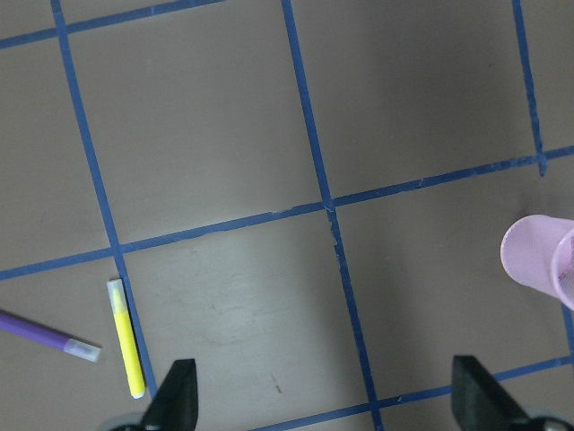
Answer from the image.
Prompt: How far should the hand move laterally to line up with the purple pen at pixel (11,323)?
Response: It's 30.6 centimeters left.

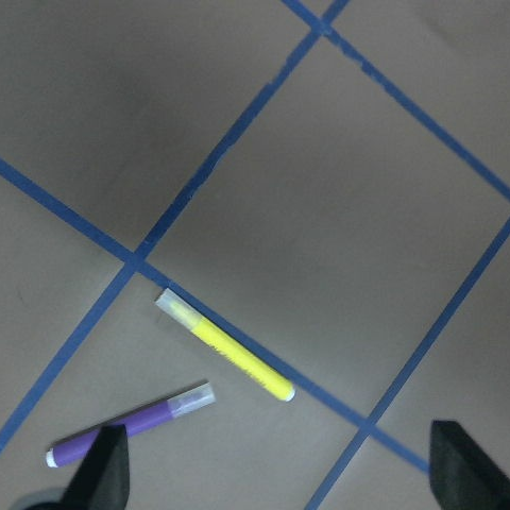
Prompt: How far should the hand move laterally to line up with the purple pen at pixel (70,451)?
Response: It's 12.9 centimeters left.

